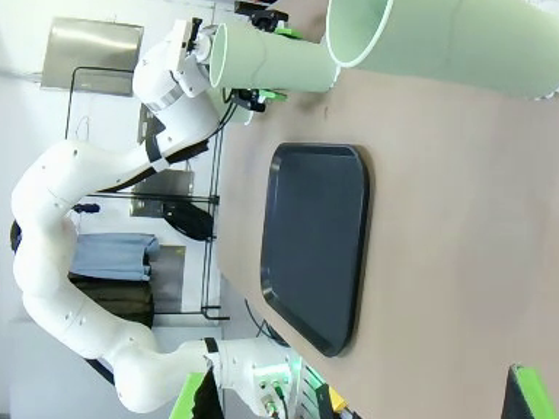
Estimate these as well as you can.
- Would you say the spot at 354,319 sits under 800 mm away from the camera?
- Yes
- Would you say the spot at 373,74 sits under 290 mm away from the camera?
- No
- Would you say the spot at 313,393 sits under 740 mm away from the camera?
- No
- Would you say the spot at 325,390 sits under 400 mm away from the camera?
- No
